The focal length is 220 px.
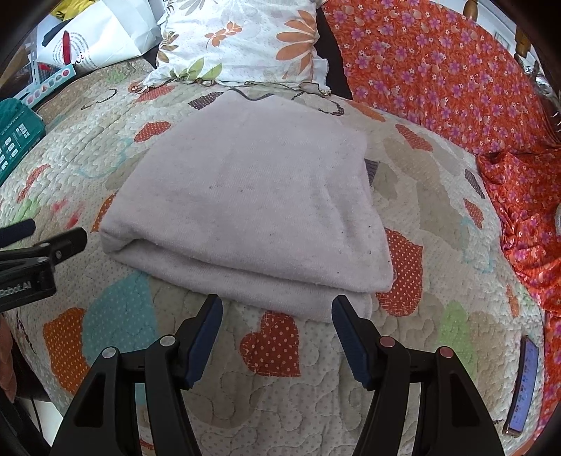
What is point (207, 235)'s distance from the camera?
12.8cm

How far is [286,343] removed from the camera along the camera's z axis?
0.425ft

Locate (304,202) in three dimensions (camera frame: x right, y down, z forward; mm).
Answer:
(19, -26, 145)

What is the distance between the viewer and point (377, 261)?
0.460 feet

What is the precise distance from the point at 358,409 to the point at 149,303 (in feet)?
0.54

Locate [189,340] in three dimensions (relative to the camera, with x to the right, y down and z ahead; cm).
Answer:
(-3.4, 3.9, 7.3)

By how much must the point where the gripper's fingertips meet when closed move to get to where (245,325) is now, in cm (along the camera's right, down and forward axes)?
(-2.2, 1.8, 0.3)

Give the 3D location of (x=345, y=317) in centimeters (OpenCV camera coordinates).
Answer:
(3.2, 3.6, 9.3)

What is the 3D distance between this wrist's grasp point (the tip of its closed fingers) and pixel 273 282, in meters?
0.01

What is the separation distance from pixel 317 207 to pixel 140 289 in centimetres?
14.2

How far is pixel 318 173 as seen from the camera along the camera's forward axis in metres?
0.16

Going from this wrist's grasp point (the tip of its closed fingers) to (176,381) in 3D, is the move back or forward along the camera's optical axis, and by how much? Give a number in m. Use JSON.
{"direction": "back", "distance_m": 0.072}

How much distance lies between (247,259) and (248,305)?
0.112 feet

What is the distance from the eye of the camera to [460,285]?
0.583ft

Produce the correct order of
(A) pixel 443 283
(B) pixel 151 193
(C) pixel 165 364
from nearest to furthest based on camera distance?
(C) pixel 165 364, (B) pixel 151 193, (A) pixel 443 283

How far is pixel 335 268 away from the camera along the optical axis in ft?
0.44

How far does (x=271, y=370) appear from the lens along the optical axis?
11.8cm

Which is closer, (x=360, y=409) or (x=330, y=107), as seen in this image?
(x=360, y=409)

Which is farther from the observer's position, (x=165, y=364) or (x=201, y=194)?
(x=201, y=194)

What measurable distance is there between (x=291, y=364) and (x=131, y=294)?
0.12m

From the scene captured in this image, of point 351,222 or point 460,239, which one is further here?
point 460,239

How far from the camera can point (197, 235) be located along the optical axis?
0.13 meters

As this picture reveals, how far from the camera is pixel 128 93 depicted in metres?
0.33

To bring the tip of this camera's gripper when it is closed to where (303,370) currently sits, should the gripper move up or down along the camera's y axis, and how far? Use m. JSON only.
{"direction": "down", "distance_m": 0.047}

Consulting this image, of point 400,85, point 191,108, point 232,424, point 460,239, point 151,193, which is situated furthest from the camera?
point 400,85

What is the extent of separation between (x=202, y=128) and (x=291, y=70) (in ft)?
1.03

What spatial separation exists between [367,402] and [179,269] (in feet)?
0.52
